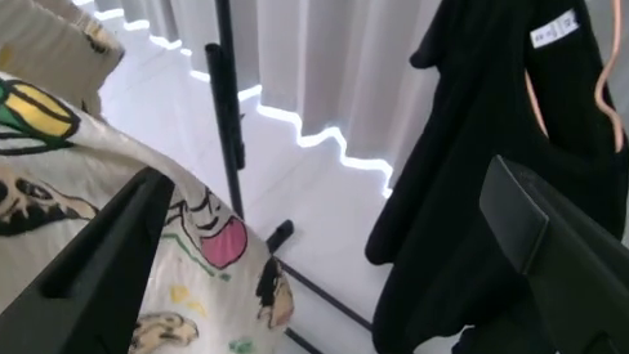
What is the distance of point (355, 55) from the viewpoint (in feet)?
4.335

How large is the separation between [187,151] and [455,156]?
3.919 ft

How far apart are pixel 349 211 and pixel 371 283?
247mm

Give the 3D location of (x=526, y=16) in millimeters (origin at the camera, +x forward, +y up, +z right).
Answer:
(375, 142, 187)

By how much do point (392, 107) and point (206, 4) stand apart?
0.787 metres

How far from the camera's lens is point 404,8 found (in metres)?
1.100

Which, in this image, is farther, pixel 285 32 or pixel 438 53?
pixel 285 32

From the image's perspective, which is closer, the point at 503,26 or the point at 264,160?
the point at 503,26

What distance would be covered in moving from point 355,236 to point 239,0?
0.879 metres

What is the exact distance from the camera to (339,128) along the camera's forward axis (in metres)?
1.546

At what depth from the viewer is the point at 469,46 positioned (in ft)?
1.561

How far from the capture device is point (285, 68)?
1500 mm

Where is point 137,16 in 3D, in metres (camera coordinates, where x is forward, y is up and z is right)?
(1.883, 0.740, -0.813)

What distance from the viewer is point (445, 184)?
51.7 centimetres

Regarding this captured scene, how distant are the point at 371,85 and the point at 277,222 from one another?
1.713 ft

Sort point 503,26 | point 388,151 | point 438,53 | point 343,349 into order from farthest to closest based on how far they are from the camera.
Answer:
point 388,151
point 343,349
point 438,53
point 503,26

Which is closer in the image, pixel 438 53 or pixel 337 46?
pixel 438 53

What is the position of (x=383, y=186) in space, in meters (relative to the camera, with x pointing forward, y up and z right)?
(1.417, -0.031, 0.231)

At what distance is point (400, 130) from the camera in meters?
1.372

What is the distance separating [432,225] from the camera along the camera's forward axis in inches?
21.93

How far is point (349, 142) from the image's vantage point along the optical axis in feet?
4.764

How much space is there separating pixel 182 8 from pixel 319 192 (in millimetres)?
919

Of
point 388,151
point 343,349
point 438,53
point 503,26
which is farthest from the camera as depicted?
point 388,151
